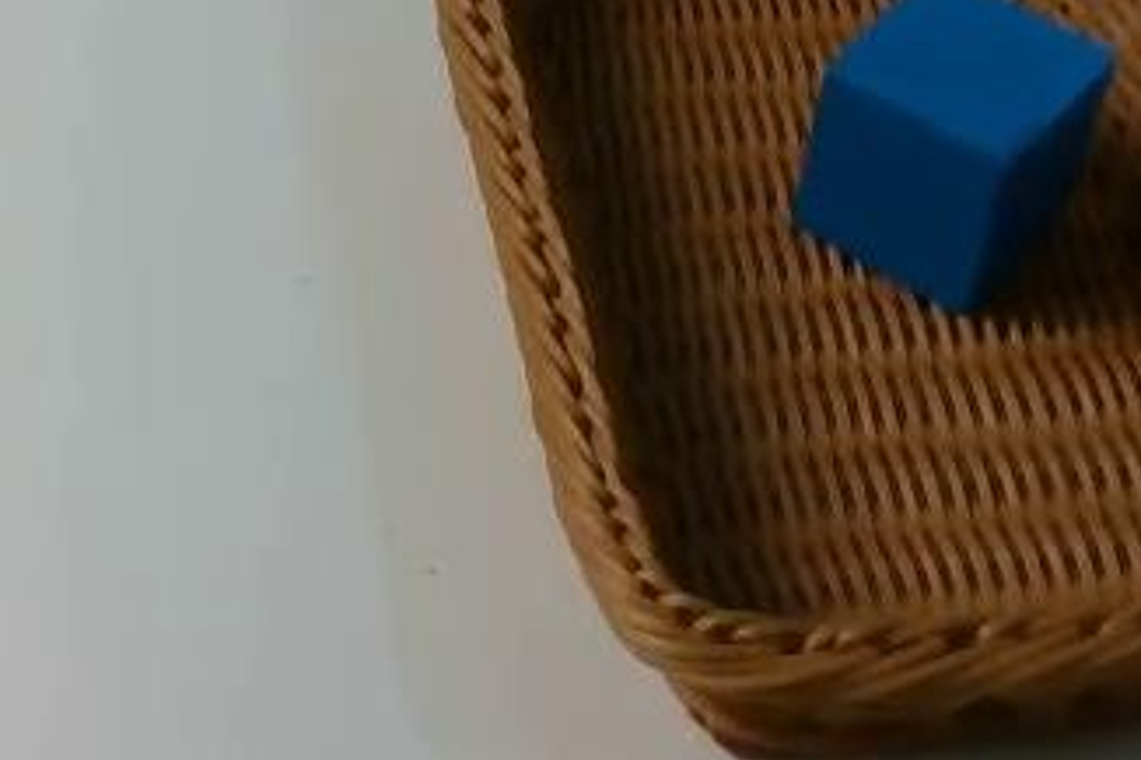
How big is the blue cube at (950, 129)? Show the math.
Physical size: about 6.9 cm
Opposite edges: (884, 271), (1010, 1)
Apparent size = sqrt((1010 - 884)^2 + (271 - 1)^2) = 298 px
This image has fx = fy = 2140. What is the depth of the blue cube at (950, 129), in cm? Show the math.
Depth = focal length * physical size / apparent size = 2140 * 6.9 / 298 = 49.6 cm
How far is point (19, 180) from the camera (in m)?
0.570
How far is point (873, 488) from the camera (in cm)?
48.5
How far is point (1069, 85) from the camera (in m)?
0.493
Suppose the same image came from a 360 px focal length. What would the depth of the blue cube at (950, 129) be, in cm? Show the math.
Depth = focal length * physical size / apparent size = 360 * 6.9 / 298 = 8.3 cm
